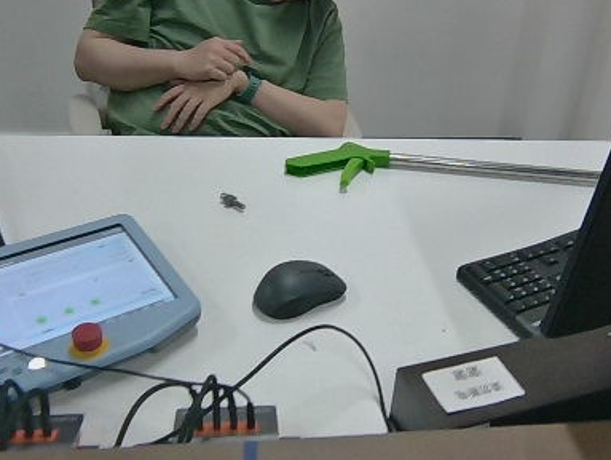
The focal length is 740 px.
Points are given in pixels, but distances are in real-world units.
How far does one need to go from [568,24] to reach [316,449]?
1.880 meters

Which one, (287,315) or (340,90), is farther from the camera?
(340,90)

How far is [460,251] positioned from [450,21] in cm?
163.7

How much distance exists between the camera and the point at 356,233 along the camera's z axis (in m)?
0.969

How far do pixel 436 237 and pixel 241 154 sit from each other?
336mm

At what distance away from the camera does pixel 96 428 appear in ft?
2.268

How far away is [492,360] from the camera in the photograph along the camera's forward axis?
688 millimetres

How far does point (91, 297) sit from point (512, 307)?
46.3 centimetres

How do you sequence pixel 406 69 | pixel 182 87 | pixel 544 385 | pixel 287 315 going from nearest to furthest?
1. pixel 544 385
2. pixel 287 315
3. pixel 182 87
4. pixel 406 69

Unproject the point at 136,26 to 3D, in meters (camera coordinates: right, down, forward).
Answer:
(-0.332, -0.401, 1.458)

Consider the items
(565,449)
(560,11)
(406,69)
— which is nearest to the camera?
(565,449)

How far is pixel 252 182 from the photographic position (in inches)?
41.62

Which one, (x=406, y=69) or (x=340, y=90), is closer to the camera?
(x=340, y=90)

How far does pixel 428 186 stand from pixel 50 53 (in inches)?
63.96

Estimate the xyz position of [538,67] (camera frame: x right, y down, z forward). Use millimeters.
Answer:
(720, -501, 2236)

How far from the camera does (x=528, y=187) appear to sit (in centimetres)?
109.0

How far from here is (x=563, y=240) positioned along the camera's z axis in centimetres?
94.9

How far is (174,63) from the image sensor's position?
1.394 m

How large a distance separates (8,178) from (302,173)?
407mm

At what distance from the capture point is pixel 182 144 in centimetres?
114.2

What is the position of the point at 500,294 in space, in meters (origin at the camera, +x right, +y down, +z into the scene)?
(0.225, 0.075, 0.847)

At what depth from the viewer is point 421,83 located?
99.00 inches
